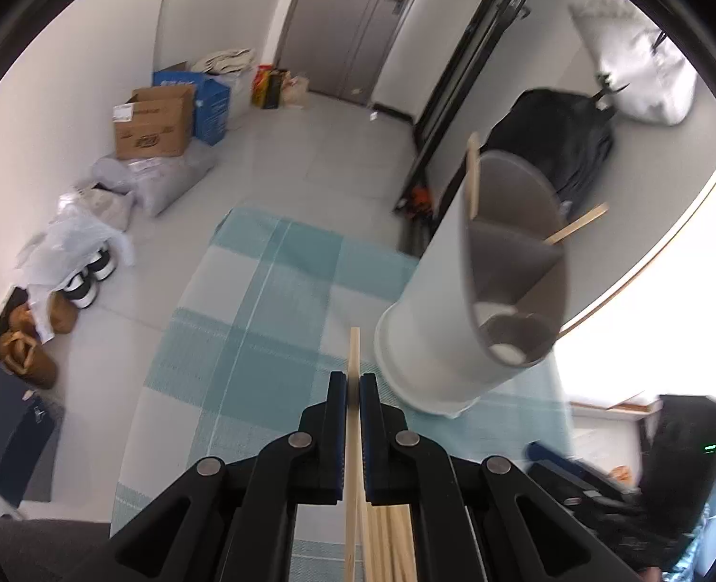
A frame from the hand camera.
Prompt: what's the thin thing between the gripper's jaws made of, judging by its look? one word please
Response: wood

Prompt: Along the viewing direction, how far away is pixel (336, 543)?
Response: 14.1 cm

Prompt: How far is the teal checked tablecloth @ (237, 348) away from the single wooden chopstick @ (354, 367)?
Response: 12.3 cm

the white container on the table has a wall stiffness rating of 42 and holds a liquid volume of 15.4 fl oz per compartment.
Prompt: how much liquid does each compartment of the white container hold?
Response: each compartment holds 15.4 fl oz.

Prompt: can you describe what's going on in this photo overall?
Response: a black gripper is in the foreground over a table with a checked cloth, with thin wooden sticks and a tall white divided container nearby. behind the table is a pale tiled floor with boxes, bags and shoes along the left wall. a closed door is at the far end.

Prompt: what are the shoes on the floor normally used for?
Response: they're worn on the feet to protect them when walking.

